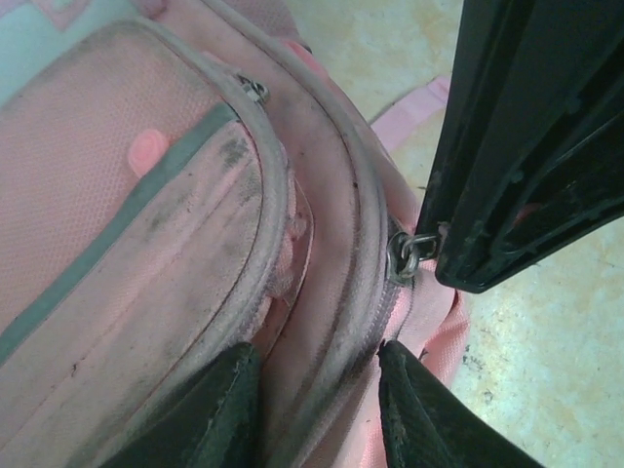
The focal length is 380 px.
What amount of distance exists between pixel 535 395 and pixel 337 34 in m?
0.30

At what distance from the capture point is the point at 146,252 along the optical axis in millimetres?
152

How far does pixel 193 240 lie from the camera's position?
15.2cm

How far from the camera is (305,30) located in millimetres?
318

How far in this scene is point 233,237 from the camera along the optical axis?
0.15 m

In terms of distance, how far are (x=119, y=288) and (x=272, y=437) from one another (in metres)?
0.08

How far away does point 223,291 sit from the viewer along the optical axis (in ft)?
0.47

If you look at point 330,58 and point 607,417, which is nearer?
point 607,417

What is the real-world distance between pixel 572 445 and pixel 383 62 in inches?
11.69

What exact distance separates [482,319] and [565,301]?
0.06 meters

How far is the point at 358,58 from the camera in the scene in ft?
1.02

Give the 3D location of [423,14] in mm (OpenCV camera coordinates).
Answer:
(99, -191, 330)

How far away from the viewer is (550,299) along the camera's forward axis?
257 mm

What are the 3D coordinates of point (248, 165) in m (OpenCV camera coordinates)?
(-0.024, -0.027, 0.152)

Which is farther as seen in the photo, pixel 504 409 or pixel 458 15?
pixel 458 15

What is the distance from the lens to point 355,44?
0.32 meters

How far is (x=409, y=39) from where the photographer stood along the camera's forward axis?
321mm

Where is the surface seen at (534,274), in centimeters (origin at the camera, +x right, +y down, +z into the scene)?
(15.6, 2.8, 26.2)

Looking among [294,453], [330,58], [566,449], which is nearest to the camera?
[294,453]

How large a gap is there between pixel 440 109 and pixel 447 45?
2.61 inches

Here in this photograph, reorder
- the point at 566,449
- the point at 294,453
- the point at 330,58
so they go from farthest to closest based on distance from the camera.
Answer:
the point at 330,58 > the point at 566,449 > the point at 294,453

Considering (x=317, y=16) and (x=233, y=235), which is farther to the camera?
(x=317, y=16)

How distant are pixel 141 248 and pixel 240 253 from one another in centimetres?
4.1
